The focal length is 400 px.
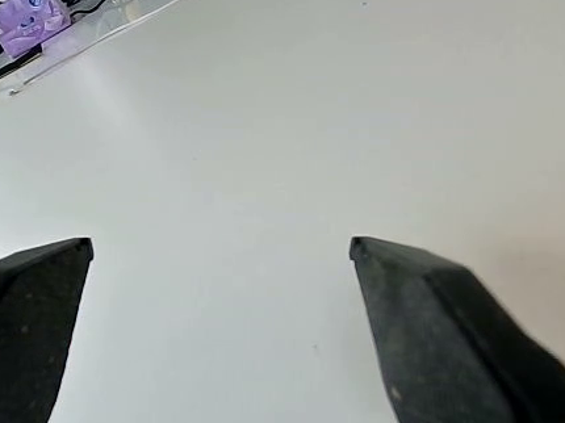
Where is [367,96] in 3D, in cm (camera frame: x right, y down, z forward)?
(3.8, -5.3, 19.4)

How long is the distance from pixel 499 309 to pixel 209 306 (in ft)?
0.303

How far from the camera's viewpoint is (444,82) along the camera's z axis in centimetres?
18.3

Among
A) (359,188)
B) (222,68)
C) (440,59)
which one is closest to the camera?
(359,188)

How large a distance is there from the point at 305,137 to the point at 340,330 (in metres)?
0.101

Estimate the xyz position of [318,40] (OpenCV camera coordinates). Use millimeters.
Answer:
(21, -105, 254)

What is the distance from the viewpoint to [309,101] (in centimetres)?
20.8

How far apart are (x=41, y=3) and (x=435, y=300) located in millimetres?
765

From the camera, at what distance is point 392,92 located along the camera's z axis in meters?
0.190

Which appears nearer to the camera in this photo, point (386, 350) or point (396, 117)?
point (386, 350)

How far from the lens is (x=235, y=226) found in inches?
6.29

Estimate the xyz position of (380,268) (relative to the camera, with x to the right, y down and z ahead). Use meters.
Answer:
(0.020, 0.012, 0.086)

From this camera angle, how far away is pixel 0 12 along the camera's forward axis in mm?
606

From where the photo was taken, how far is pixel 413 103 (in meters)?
0.180

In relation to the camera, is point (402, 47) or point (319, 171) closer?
point (319, 171)

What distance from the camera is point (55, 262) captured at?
8.0 cm

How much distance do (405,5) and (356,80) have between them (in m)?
0.072

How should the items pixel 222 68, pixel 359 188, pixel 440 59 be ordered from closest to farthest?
pixel 359 188 < pixel 440 59 < pixel 222 68

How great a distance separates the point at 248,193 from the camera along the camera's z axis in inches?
6.77

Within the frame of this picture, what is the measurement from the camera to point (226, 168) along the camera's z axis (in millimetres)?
191

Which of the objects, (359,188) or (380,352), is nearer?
(380,352)

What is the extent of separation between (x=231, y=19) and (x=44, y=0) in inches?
18.13

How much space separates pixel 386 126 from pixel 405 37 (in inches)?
2.93
